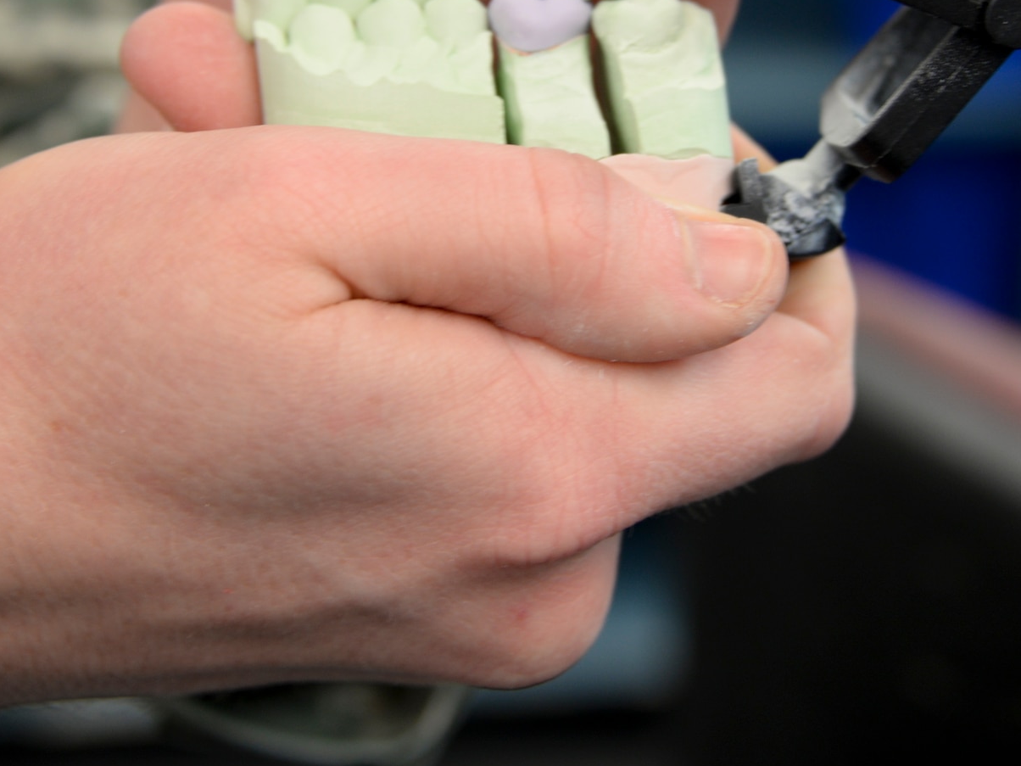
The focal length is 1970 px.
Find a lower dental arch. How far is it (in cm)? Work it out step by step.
Location: (495, 48)
Endpoints: (237, 8), (719, 72)
Size in the image = √((719 − 237)² + (72 − 8)²) = 486 px
Real size ≈ 5.2 cm
Depth = focal length × real size / size in the image = 1970 × 5.2 / 486 = 21.1 cm
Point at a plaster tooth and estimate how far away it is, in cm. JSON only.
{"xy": [663, 74], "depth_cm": 20.9}
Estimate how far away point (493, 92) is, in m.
0.210
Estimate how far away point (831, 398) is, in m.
0.207
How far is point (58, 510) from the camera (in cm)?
19.0
